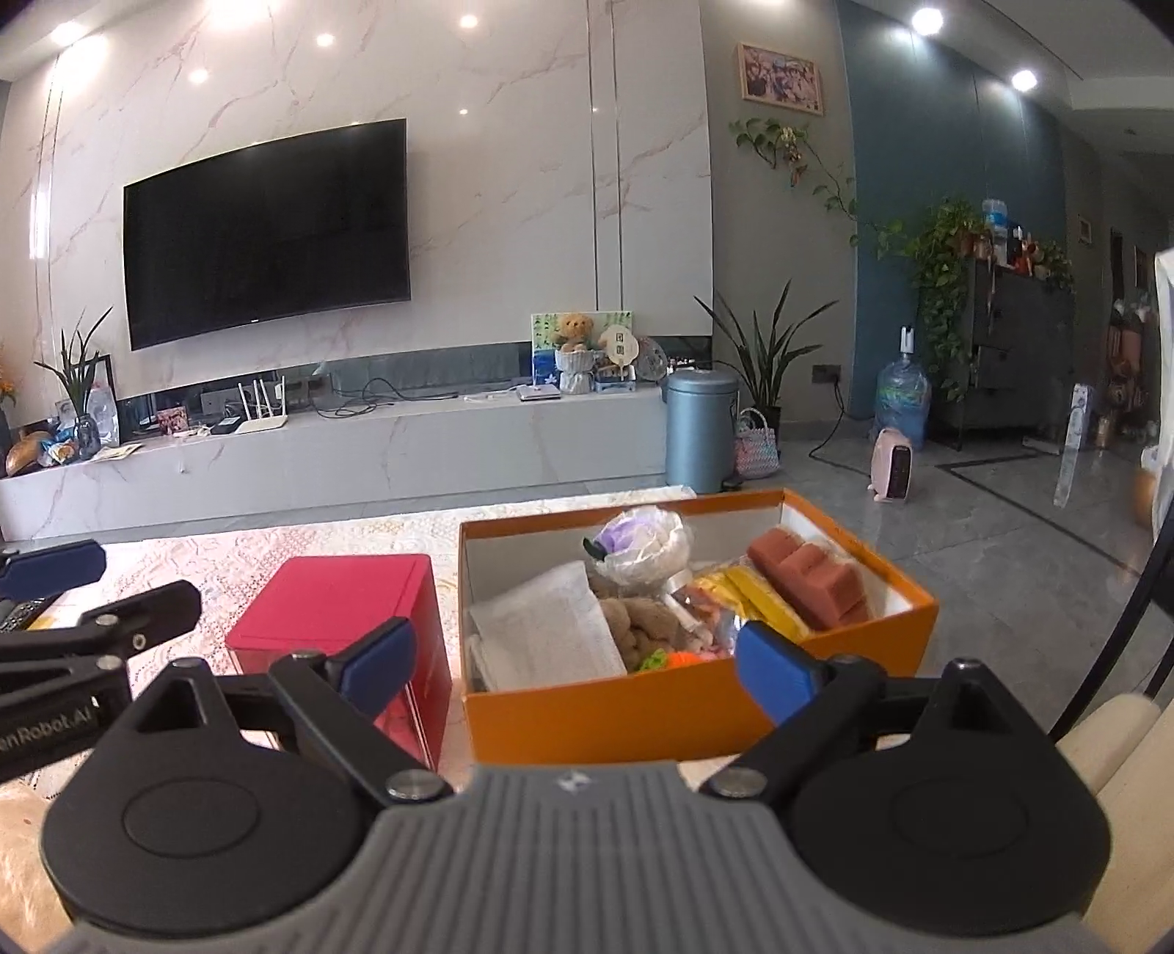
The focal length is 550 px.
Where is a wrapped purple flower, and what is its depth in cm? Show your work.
Pixel: (637, 537)
Opposite edges: (606, 578), (680, 516)
Apparent span = sqrt((680 - 606)^2 + (578 - 516)^2) = 97 px
Physical span ≈ 7.0 cm
Depth = focal length * physical span / apparent span = 550 * 7.0 / 97 = 39.7 cm
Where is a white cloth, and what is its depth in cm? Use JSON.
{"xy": [544, 622], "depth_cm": 35.7}
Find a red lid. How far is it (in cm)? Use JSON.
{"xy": [344, 593], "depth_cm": 31.2}
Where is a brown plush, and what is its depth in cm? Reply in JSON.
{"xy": [637, 615], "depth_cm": 36.3}
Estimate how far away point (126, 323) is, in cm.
159.3
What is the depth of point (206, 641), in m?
0.43
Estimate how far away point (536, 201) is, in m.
1.81
